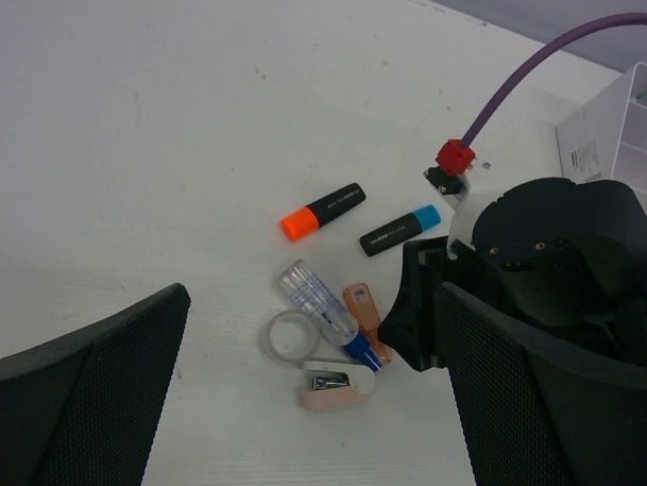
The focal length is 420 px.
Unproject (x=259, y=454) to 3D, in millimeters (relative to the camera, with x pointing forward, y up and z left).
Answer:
(347, -179, 54)

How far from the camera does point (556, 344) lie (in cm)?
9.0

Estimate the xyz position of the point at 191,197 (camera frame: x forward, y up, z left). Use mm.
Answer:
(408, 45, 129)

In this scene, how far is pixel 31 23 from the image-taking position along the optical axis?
1.367 feet

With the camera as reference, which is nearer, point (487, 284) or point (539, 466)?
point (539, 466)

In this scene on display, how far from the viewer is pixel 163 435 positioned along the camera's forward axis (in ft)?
1.080

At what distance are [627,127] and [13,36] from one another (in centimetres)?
74.2

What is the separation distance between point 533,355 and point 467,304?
37mm

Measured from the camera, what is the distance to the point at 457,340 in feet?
0.407

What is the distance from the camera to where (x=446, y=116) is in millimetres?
568

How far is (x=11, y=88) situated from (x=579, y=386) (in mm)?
491

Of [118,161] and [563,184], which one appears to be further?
[118,161]

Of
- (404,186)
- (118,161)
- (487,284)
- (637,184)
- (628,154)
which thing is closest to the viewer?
(487,284)

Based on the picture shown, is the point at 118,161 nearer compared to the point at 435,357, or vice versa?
the point at 435,357

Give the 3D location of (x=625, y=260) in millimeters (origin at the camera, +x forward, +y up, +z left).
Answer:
(168, -7, -125)

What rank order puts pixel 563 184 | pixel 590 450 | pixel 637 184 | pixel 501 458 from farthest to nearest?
pixel 637 184 > pixel 563 184 > pixel 501 458 > pixel 590 450

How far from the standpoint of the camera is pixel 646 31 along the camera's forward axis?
28.74 inches

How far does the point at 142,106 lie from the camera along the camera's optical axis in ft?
1.393

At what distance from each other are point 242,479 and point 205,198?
0.835 feet

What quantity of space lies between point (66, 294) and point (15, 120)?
17.2cm

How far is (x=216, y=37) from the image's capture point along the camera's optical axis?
486mm

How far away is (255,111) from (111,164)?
16.3 centimetres

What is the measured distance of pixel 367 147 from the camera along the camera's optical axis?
1.648 feet
